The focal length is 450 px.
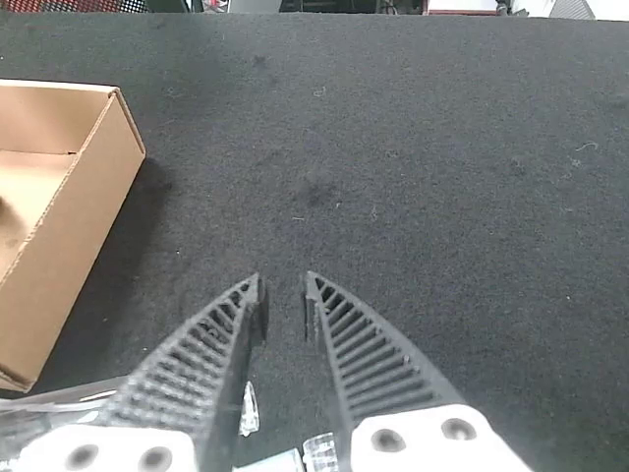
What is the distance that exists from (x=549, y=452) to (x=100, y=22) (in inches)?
17.93

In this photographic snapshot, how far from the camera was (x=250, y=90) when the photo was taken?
33.1 cm

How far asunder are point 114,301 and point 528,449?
20.0 cm

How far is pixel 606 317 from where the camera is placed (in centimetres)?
21.0

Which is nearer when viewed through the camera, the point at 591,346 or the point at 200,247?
the point at 591,346

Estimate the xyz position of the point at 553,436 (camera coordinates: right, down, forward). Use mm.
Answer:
(99, 83, 180)

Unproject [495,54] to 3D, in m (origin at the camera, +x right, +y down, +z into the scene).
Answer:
(0.144, -0.136, 0.343)

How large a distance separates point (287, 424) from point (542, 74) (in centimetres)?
30.0

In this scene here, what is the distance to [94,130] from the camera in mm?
229

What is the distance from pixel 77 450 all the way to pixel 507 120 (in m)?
0.301

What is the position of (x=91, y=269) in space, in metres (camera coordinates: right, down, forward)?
(-0.116, 0.021, 0.239)

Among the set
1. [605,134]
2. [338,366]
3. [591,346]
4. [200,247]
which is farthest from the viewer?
[605,134]

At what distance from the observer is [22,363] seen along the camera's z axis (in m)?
0.189

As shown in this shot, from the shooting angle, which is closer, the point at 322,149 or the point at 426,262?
the point at 426,262

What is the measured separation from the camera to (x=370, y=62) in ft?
1.132

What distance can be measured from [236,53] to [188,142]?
0.348 ft

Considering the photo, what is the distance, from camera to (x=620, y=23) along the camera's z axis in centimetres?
36.5

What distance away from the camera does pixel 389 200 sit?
0.260 m

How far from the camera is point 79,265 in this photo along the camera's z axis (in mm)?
225

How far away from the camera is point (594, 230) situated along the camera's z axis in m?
0.240

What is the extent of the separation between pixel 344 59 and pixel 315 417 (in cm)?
26.8

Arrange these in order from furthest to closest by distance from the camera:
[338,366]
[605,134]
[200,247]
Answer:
[605,134] > [200,247] > [338,366]
